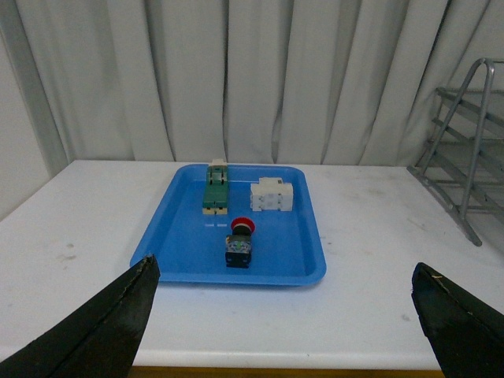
How much does the wrist need to advance for the fingertips to be even with the button at (239, 244) in meters? About 0.285 m.
Does the TCP fall short of the blue tray at (180, 260) after 0.2 m along its heading? yes
The blue tray at (180, 260) is the target. How far do I shift sideways and vertically to align in meters? Correction is 0.116 m to the left and 0.255 m down.
Give the horizontal offset in the image from the fingertips to the button at (239, 244). Answer in meters. 0.027 m to the left.
